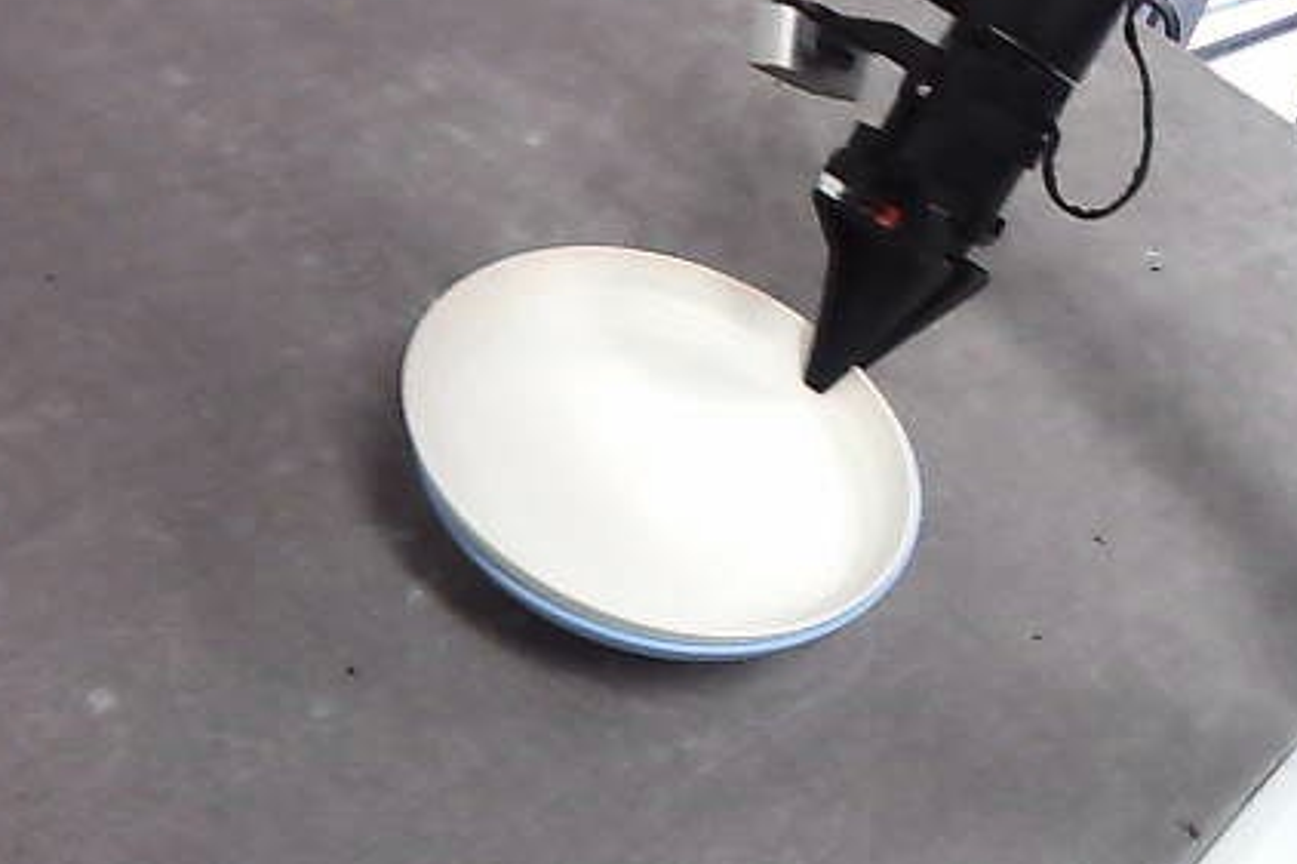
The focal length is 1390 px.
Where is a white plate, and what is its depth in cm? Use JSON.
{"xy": [628, 450], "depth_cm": 58.1}
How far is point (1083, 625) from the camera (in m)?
0.627
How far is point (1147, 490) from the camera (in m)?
0.707
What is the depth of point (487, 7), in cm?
84.0
